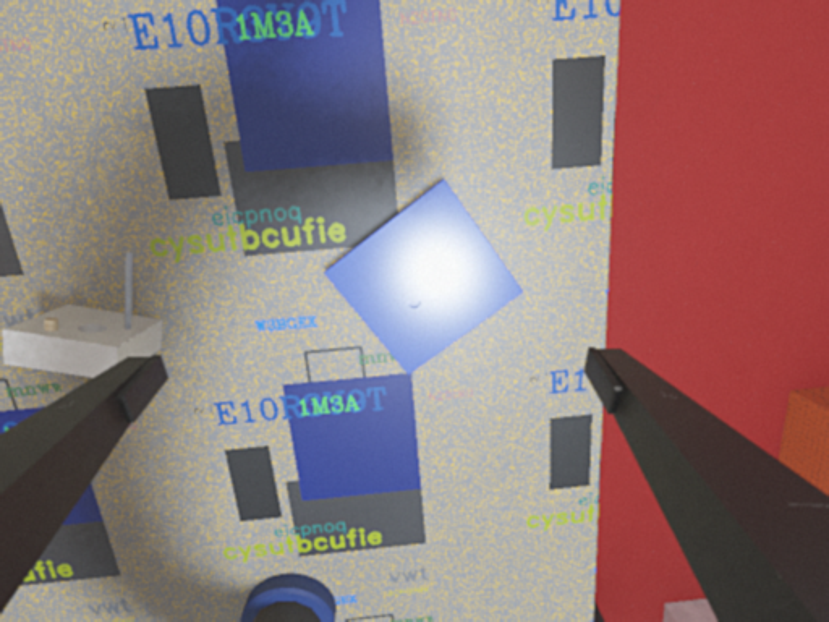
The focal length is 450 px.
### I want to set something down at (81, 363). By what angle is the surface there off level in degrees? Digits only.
0

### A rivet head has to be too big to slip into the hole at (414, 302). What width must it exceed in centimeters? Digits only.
1

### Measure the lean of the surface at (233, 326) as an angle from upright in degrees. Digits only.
90

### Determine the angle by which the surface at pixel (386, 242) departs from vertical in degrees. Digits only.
90

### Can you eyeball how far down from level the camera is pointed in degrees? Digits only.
74

